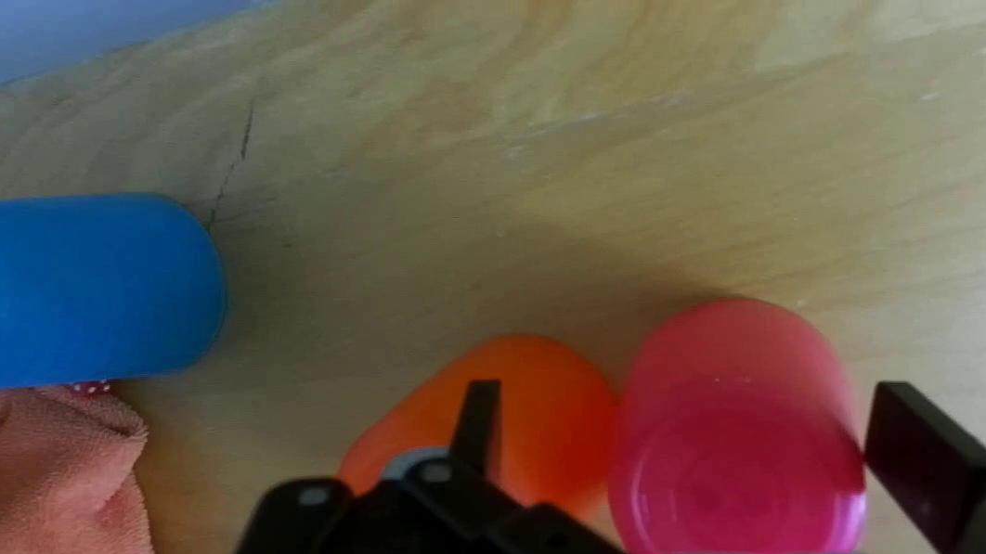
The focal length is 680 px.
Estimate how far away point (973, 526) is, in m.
0.09
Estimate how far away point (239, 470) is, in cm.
28.9
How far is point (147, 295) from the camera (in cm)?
24.4
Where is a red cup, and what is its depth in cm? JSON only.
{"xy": [736, 474], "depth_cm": 14.9}
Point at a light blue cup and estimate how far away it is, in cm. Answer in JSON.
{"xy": [88, 272], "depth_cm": 22.5}
